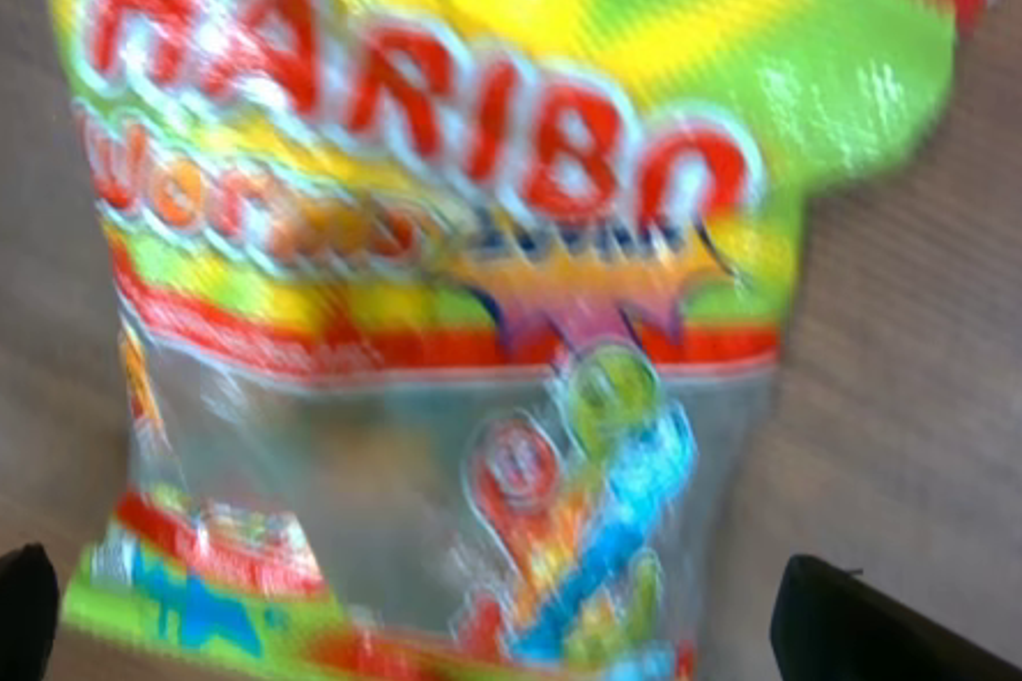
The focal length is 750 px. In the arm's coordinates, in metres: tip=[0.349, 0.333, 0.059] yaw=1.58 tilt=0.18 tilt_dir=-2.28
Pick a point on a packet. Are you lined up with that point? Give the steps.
Packet: pixel (470, 125)
Spot straight below the gripper: (443, 453)
Offset right in the picture ≈ 0.004 m
Offset up in the picture ≈ 0.055 m
Picture right, in the arm's axes = (cos(yaw), sin(yaw)) = (cos(1.58), sin(1.58)) = (-0.009, 1.000)
Picture up, in the arm's axes = (-sin(yaw), cos(yaw)) = (-1.000, -0.009)
Move = offset right × picture right + offset up × picture up = 0.004 × (-0.009, 1.000) + 0.055 × (-1.000, -0.009) = (-0.055, 0.004) m
New position = tip + move = (0.349, 0.333) + (-0.055, 0.004) = (0.294, 0.337) m
Distance to move = √((-0.055)² + 0.004²) = 0.055 m
Lined up (within 0.02 m)? 0.055 ≥ 0.02, so no
